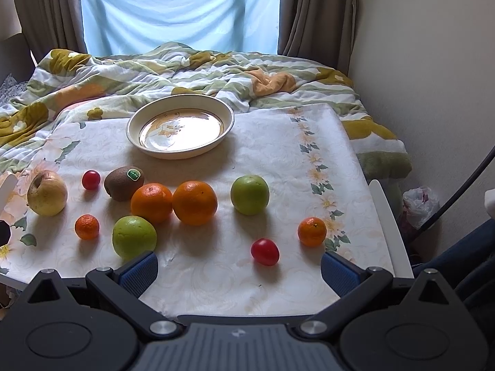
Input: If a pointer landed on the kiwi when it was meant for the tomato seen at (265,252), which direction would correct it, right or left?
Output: right
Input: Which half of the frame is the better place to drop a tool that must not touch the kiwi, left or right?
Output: right
